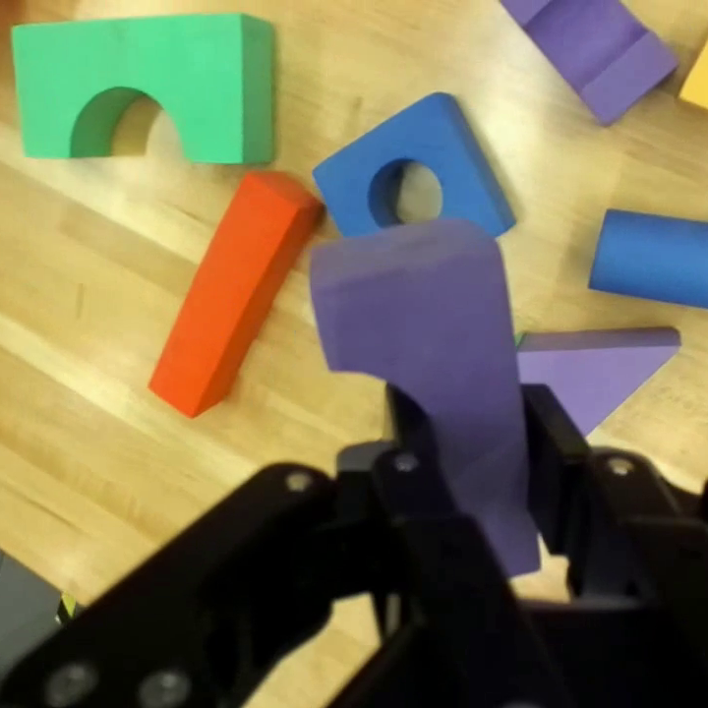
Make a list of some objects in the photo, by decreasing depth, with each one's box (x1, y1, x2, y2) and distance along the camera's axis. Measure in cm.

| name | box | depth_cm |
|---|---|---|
| red rectangular block | [149, 171, 324, 418] | 38.9 |
| green arch block | [12, 14, 273, 164] | 37.9 |
| blue block with hole | [313, 92, 515, 237] | 36.3 |
| purple triangle block | [517, 327, 680, 436] | 34.0 |

